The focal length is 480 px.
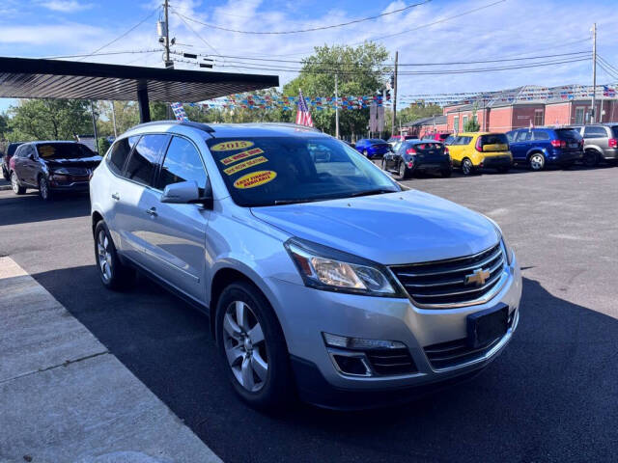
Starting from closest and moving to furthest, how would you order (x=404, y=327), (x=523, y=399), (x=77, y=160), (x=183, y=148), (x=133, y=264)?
(x=404, y=327) → (x=523, y=399) → (x=183, y=148) → (x=133, y=264) → (x=77, y=160)

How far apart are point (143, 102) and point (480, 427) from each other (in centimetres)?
1866

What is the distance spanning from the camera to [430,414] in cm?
293

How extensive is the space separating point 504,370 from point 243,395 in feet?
6.12

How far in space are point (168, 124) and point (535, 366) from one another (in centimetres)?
357

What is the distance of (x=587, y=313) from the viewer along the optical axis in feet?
14.6

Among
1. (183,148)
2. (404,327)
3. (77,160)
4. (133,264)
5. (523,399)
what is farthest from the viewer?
(77,160)

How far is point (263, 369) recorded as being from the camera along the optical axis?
283cm

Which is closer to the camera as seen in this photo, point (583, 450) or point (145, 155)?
point (583, 450)

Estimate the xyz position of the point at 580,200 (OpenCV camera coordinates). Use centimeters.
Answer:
(666, -77, 1170)

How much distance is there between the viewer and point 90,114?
181 feet

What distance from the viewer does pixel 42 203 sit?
46.3 feet

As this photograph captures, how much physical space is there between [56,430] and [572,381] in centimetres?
331

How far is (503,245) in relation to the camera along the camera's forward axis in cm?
317

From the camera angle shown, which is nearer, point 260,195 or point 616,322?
point 260,195

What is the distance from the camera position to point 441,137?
123ft

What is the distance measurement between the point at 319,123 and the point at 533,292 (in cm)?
6326

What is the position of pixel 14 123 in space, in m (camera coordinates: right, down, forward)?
(-33.21, -12.16, 53.94)

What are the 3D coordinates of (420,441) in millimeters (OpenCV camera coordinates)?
(620, 1168, 2656)

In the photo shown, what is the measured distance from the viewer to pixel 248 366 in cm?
297

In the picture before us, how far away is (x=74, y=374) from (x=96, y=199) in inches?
102

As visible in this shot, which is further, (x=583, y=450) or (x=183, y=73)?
(x=183, y=73)

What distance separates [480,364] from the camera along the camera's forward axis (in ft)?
8.67
